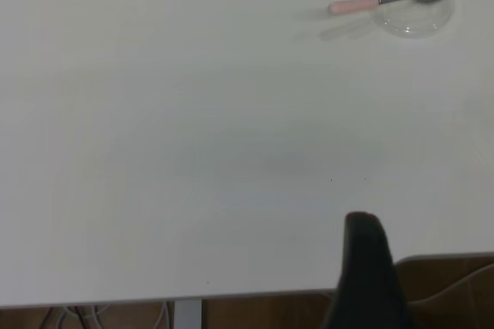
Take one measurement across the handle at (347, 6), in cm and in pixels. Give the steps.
Actual span ≈ 5.5 cm
Endpoints: (328, 9), (378, 3)
Span in the image = √((378 − 328)² + (9 − 3)²) = 50 px
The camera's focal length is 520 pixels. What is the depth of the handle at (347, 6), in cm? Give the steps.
Distance from the camera = focal length × actual span ÷ span in the image = 520 × 5.5 ÷ 50 = 57.2 cm
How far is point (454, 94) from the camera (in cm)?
53.3
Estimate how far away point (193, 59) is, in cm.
55.7
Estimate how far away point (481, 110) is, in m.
0.525
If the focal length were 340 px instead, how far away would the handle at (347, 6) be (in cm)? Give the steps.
Distance from the camera = focal length × actual span ÷ span in the image = 340 × 5.5 ÷ 50 = 37.4 cm
